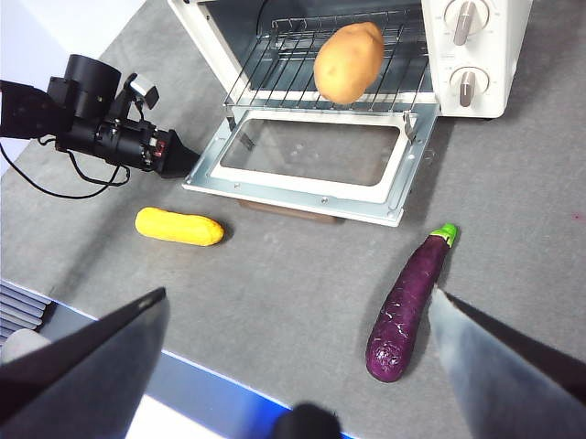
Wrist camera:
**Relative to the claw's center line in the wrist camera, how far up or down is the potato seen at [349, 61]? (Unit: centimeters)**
6.9 centimeters up.

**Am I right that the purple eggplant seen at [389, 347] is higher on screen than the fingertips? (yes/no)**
No.

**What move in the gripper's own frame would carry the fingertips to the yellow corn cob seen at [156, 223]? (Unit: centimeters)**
18.6 centimeters left, 12.8 centimeters down, 38.2 centimeters forward.

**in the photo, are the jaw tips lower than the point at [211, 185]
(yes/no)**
Yes.

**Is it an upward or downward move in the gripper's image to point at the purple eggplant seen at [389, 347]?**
Down.

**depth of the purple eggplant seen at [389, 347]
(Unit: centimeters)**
Approx. 35.2 centimeters.

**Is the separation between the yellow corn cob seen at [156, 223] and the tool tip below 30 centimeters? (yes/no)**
No.

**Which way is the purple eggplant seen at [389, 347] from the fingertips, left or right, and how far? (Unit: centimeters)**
7.6 centimeters right.

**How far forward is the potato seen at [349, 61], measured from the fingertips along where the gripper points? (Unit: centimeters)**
Approx. 34.4 centimeters.

